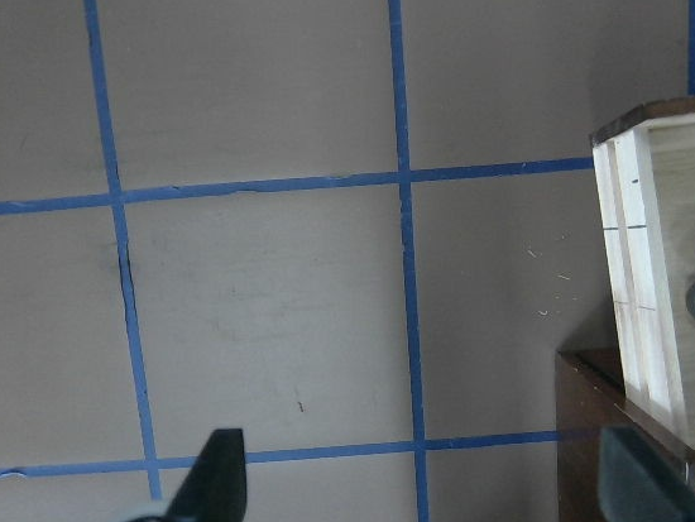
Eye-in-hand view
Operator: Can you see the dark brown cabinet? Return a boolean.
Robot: True
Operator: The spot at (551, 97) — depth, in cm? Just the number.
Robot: 47.6
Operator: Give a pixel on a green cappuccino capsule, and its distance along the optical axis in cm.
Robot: Green cappuccino capsule not found
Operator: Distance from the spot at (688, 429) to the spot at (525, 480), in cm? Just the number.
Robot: 20.0
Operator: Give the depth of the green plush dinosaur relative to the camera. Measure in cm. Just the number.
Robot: Not in the image
